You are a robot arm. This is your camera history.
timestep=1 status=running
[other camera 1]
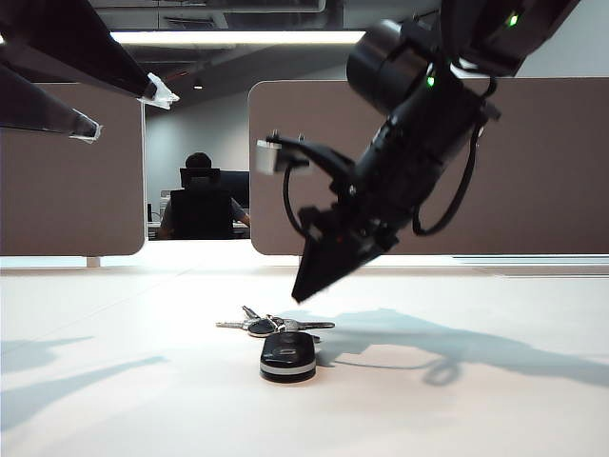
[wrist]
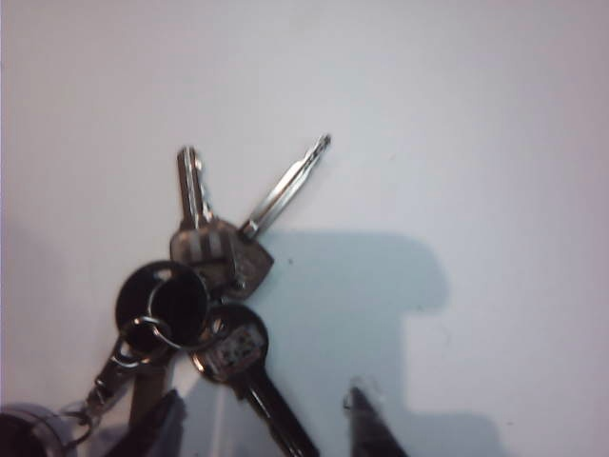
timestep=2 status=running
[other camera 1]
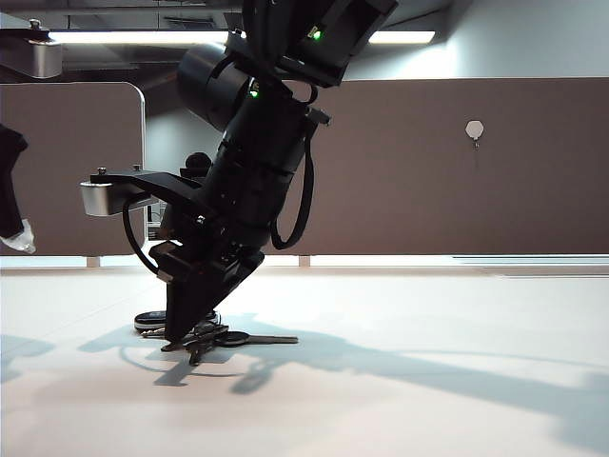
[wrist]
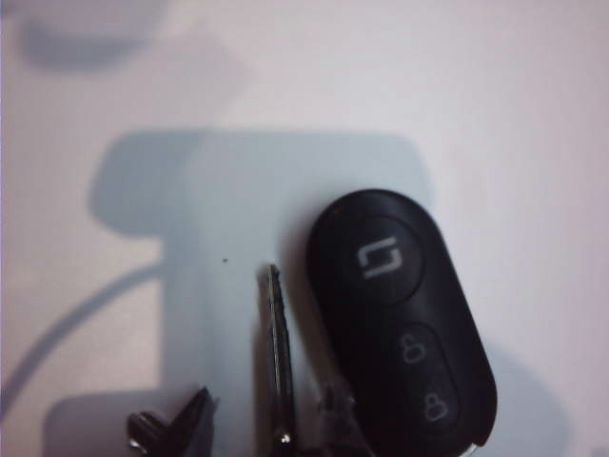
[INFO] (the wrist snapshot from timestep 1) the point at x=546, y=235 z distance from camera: 0.15 m
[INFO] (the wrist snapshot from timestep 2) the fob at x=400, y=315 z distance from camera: 0.09 m
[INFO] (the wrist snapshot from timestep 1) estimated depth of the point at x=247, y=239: 0.13 m
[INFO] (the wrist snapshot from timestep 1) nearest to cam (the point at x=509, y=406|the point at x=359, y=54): the point at x=509, y=406
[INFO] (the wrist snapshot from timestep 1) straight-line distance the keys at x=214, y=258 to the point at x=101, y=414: 0.05 m
